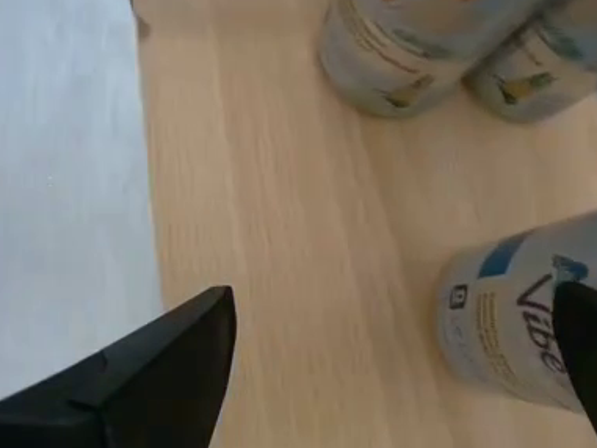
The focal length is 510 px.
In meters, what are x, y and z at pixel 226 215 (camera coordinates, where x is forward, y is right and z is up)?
(0.181, -0.025, 0.003)

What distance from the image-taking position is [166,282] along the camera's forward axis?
0.174 meters

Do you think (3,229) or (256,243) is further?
(3,229)

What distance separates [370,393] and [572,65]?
13.2 cm

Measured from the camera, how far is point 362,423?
0.175 meters

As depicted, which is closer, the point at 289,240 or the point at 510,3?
the point at 510,3

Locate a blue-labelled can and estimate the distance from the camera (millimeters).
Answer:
(536, 332), 123 millimeters

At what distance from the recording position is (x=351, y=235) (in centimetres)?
18.7

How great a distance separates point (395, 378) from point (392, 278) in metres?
0.036

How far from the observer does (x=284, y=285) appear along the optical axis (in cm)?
18.0

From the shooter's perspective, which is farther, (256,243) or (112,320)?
(112,320)

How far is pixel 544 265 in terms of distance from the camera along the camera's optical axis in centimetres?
12.1

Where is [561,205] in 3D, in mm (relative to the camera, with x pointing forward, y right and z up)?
(206, 111, 8)

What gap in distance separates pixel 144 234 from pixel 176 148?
5.91 inches

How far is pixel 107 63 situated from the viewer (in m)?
0.338

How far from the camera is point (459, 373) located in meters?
0.178

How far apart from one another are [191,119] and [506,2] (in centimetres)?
11.1

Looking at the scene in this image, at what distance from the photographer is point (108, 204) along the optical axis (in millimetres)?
321
